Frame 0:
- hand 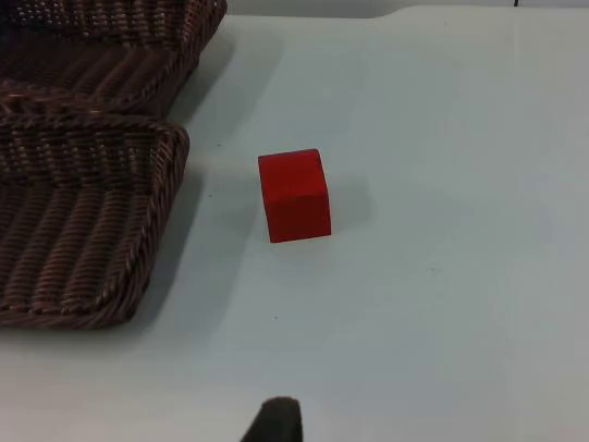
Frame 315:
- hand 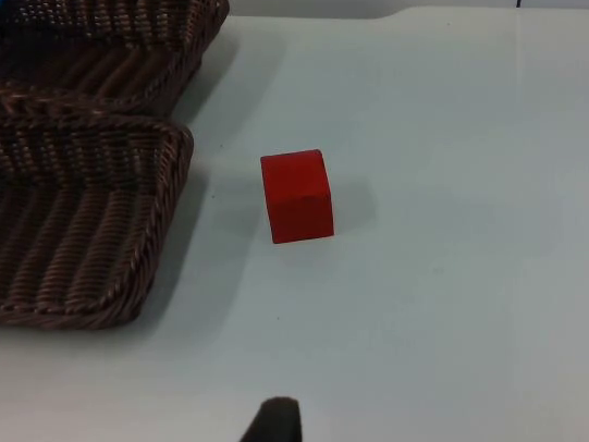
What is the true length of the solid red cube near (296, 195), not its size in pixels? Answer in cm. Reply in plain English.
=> About 6.7 centimetres.
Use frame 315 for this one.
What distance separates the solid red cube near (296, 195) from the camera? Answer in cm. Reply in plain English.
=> Maybe 47.8 centimetres.
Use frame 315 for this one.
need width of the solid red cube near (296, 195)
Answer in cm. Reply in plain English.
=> Looks like 4.8 centimetres.
